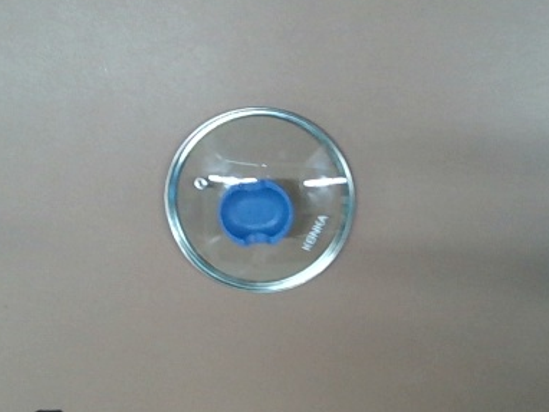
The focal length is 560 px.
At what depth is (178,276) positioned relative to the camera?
54.0 cm

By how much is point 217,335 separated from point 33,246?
0.202 meters

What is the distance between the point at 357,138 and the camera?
50.7cm

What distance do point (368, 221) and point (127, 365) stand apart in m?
0.284

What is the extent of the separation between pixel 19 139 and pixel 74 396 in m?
0.269

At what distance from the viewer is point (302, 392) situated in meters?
0.555

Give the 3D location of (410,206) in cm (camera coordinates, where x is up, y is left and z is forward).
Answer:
(0.0, -12.5, 51.6)

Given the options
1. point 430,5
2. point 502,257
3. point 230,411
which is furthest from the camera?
point 230,411

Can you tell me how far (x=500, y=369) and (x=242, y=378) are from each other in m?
0.256

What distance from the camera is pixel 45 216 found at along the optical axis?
1.758 ft

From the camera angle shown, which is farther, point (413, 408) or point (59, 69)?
point (413, 408)

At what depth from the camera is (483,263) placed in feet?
1.711

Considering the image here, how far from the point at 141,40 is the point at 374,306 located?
0.327m

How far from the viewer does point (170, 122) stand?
0.513 m

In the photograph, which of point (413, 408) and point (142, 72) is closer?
point (142, 72)

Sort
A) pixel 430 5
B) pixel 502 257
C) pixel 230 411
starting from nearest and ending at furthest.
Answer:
pixel 430 5
pixel 502 257
pixel 230 411

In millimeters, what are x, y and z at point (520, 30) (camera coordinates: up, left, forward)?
(149, -210, 484)

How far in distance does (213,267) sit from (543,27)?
0.360 meters

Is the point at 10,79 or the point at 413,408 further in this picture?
the point at 413,408

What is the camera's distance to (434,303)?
53.1 cm

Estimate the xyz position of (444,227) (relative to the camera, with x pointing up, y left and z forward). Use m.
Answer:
(-0.020, -0.158, 0.518)

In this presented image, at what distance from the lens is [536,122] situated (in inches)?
19.54

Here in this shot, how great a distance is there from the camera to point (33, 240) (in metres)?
0.541
